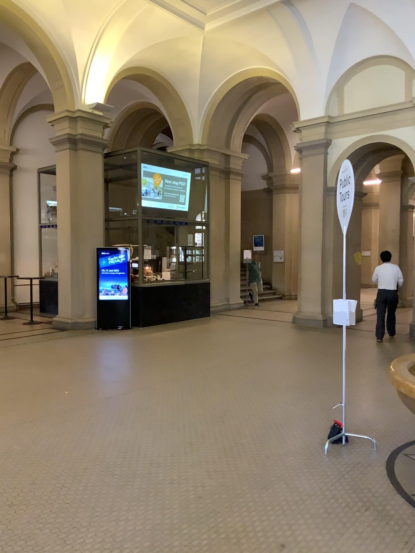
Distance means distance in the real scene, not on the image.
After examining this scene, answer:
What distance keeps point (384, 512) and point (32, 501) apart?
2.29m

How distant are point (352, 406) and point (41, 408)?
3.27 m

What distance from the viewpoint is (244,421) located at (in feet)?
14.6

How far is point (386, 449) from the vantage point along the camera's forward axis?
3.86m

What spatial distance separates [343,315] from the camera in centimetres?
392

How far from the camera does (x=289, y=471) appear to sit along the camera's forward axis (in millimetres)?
3463

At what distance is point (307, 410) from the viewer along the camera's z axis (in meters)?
4.72

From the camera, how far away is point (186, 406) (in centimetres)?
489

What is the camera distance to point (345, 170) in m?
3.97

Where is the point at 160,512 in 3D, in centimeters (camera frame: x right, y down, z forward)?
(-30, 154, 293)

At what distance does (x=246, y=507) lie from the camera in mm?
2979

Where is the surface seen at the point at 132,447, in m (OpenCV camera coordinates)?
(-0.63, 1.49, 3.89)

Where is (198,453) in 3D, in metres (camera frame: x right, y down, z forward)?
(-0.06, 1.50, 3.76)

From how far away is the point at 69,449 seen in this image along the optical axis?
151 inches

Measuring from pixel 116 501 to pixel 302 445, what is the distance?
1652 mm
